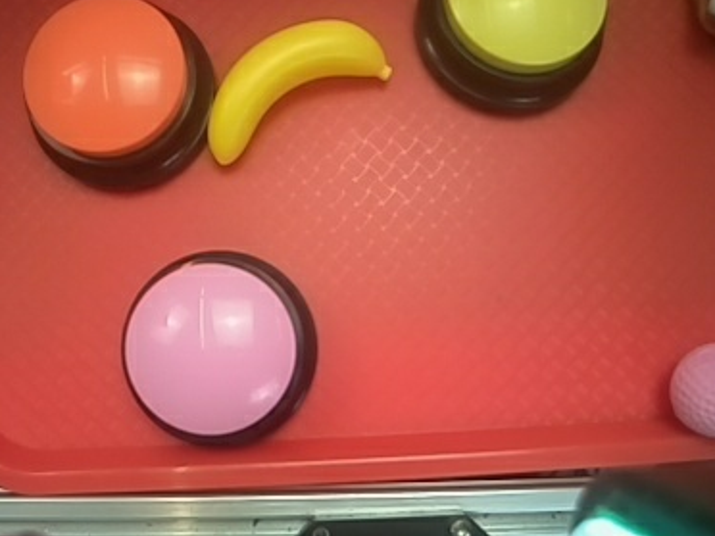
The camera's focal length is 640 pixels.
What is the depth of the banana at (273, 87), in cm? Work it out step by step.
Actual size ≈ 8.1 cm
Endpoints: (208, 123), (370, 35)
Apparent size = sqrt((370 - 208)^2 + (123 - 35)^2) = 184 px
Distance from the camera = focal length * actual size / apparent size = 640 * 8.1 / 184 = 28.2 cm
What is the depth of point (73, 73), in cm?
25.7
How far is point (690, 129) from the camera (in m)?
0.295
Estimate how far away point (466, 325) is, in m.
0.288
